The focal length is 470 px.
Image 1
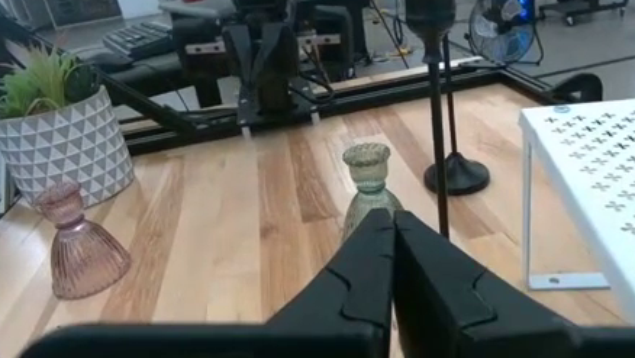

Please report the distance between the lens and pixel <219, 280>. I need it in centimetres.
Approximately 42.0 centimeters
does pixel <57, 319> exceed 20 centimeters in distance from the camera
Yes
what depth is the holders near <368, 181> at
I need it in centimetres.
Approximately 38.2 centimeters
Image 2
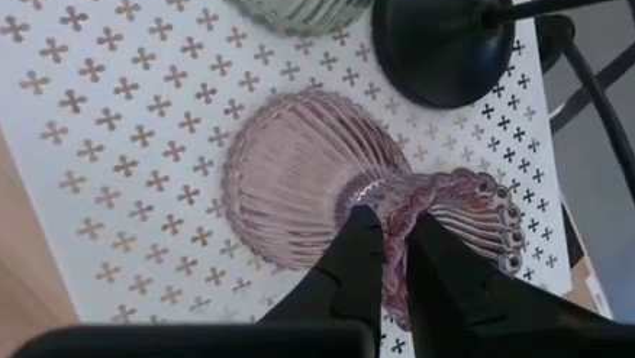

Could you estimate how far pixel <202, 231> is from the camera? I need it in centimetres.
Approximately 17.2 centimeters
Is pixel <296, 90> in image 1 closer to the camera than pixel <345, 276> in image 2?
No
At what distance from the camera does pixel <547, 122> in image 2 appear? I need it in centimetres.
Approximately 22.6 centimeters
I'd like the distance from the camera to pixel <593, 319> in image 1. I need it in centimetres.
Approximately 30.9 centimeters
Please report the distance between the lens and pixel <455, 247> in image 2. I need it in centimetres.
Approximately 8.1 centimeters
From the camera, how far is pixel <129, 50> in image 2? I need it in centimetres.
Approximately 15.4 centimeters
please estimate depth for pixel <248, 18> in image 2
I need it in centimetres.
Approximately 16.6 centimeters
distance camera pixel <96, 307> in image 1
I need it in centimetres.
Approximately 41.7 centimeters
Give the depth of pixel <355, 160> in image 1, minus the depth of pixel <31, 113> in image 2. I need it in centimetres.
22.9 centimeters
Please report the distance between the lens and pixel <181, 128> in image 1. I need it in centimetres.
Approximately 72.6 centimeters
